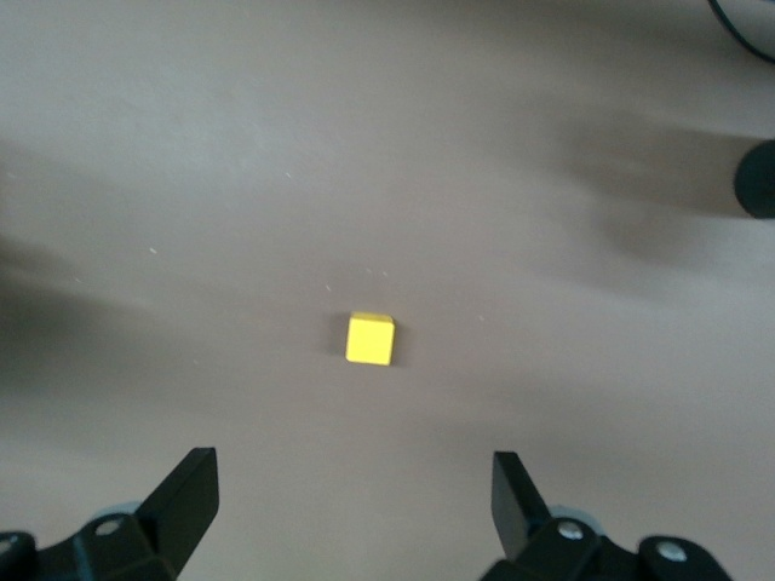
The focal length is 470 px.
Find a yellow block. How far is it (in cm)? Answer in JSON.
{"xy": [369, 335], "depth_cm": 53.7}
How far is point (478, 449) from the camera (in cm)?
60.5
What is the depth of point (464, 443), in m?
0.604
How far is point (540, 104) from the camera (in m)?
0.554
